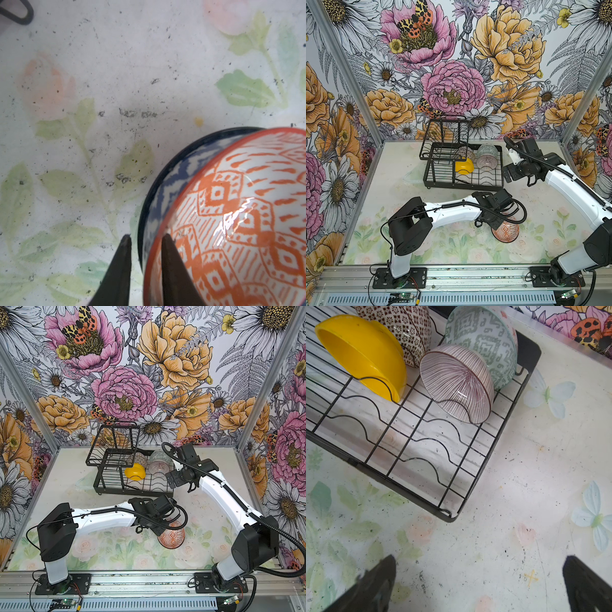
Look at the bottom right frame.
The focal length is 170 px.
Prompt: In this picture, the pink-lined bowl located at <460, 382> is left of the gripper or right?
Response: To center on the pink-lined bowl located at <460, 382>, the arm must translate left.

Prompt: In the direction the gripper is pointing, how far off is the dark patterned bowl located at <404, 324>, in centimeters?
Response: The along-axis distance from the fingertips to the dark patterned bowl located at <404, 324> works out to 22.0 cm.

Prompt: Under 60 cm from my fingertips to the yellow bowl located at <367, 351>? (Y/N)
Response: Y

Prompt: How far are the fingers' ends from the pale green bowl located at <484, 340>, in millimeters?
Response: The gap from the gripper tips to the pale green bowl located at <484, 340> is around 314 mm.

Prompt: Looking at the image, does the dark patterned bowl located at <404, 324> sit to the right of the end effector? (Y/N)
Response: N

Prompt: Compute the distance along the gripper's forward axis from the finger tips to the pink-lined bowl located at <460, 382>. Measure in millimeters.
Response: The forward offset of the pink-lined bowl located at <460, 382> from the gripper's fingertips along the approach axis is 246 mm.

